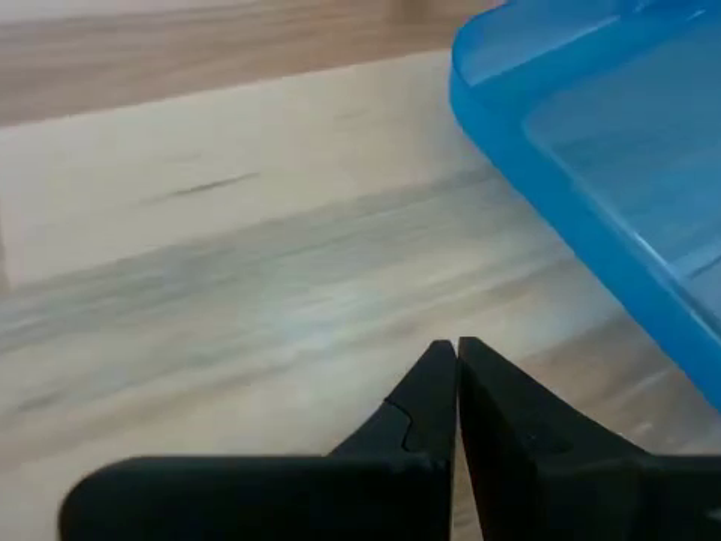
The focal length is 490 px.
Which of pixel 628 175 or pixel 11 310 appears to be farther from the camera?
pixel 628 175

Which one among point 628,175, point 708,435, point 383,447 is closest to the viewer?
point 383,447

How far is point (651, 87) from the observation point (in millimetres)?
151

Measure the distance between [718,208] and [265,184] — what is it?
0.434ft

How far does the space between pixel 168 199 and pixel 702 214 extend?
0.150 metres

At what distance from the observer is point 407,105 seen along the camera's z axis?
0.147 metres

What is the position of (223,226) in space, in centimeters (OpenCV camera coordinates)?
(-3.5, -1.1, 12.8)

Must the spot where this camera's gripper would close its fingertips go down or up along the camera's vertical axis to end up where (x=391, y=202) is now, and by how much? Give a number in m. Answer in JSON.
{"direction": "up", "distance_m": 0.039}

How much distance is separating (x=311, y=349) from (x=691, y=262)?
107 millimetres

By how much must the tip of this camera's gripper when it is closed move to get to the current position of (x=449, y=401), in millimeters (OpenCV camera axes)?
(-8, 0, -35)

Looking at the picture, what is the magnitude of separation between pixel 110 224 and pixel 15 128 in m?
0.038

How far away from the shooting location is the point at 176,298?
121 millimetres

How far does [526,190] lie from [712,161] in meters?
0.063

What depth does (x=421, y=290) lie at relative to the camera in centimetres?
12.5

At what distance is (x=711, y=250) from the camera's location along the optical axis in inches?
5.11

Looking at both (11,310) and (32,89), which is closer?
(11,310)

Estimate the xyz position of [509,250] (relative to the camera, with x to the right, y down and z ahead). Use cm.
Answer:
(4.1, -0.6, 13.1)

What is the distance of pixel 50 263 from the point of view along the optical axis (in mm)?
122

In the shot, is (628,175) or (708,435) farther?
(628,175)

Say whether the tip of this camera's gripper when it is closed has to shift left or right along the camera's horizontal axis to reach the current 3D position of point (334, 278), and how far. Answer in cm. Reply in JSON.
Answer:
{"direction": "left", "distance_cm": 2.8}

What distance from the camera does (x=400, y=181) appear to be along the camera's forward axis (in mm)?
137

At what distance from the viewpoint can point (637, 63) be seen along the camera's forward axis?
15.5 cm

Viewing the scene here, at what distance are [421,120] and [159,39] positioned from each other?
8.0cm

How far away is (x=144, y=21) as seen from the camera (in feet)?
0.493

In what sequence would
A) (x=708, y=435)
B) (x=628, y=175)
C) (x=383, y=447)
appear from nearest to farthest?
(x=383, y=447) < (x=708, y=435) < (x=628, y=175)

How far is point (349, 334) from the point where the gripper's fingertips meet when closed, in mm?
27

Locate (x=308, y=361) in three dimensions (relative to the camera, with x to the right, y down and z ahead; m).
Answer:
(-0.012, 0.022, 0.117)
